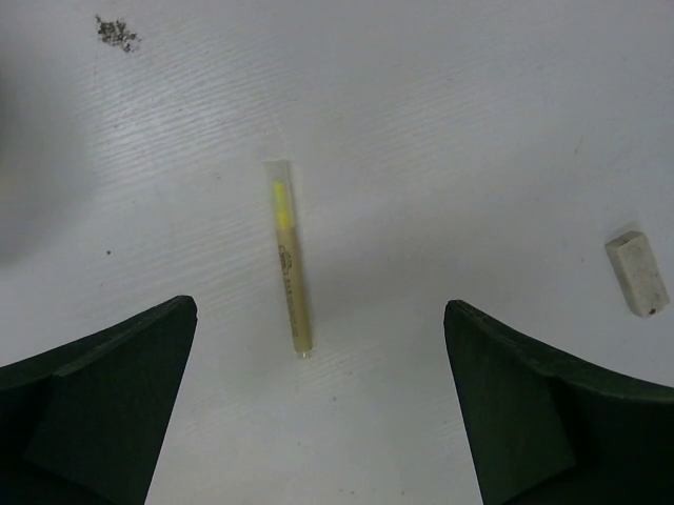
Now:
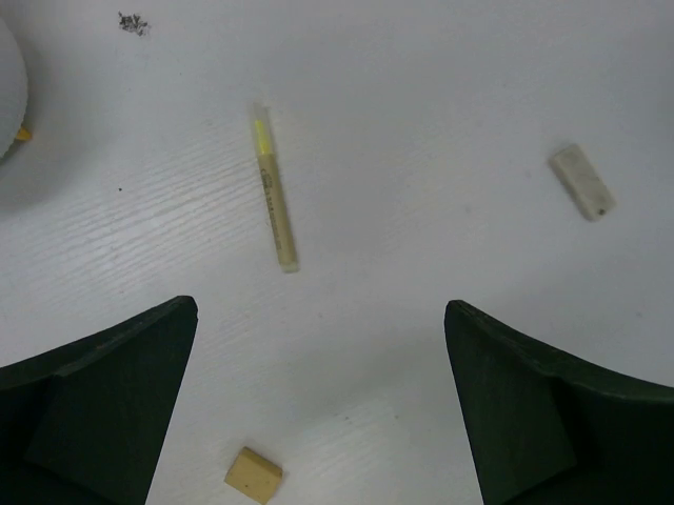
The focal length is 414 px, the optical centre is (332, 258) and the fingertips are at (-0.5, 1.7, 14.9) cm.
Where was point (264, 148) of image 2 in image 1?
[285, 221]
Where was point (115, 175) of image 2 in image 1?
[102, 234]
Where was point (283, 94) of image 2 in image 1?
[307, 149]
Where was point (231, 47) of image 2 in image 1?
[242, 79]
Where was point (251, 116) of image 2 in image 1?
[269, 176]
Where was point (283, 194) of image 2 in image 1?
[303, 273]
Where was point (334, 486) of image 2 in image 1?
out of view
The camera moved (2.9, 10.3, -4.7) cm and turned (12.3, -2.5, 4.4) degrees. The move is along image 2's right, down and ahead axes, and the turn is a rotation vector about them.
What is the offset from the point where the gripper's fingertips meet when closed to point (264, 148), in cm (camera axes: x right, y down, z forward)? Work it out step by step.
Match in image 1: (285, 221)
Lens distortion: small
Corrected for the turn = (285, 221) rotated by (-12.3, 2.5, -4.4) degrees = (304, 313)
Disparity in y = 313 - 148 = 165 px
Pixels from centre = 313 - 258 = 55 px
Depth = (focal length * move down - pixels from centre * move ahead) / disparity = (414 * 10.3 - 55 * (-4.7)) / 165 = (4264.2 - (-258.5)) / 165 = 4522.7 / 165 = 27.4 cm
Right of the camera = (x - centre x) * depth / focal length = (264 - 332) * 27.4 / 414 = -4.5 cm
Down from the camera = (y - centre y) * depth / focal length = (148 - 258) * 27.4 / 414 = -7.3 cm
From the fingertips = (right, down, depth) - fingertips = (-4.5, -7.3, 27.4) - (-0.5, 1.7, 14.9) = (-4.0, -9.0, 12.5) cm
Between the fingers? no
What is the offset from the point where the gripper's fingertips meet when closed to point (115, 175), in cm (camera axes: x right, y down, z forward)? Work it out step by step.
Match in image 1: (102, 234)
Lens distortion: small
Corrected for the turn = (102, 234) rotated by (-12.3, 2.5, -4.4) degrees = (124, 340)
Disparity in y = 340 - 175 = 165 px
Pixels from centre = 340 - 258 = 82 px
Depth = (focal length * move down - pixels from centre * move ahead) / disparity = (414 * 10.3 - 82 * (-4.7)) / 165 = (4264.2 - (-385.4)) / 165 = 4649.6 / 165 = 28.2 cm
Right of the camera ≈ -15.0 cm
Down from the camera ≈ -5.8 cm
From the fingertips = (right, down, depth) - fingertips = (-15.0, -5.8, 28.2) - (-0.5, 1.7, 14.9) = (-14.5, -7.5, 13.3) cm
Between the fingers? no
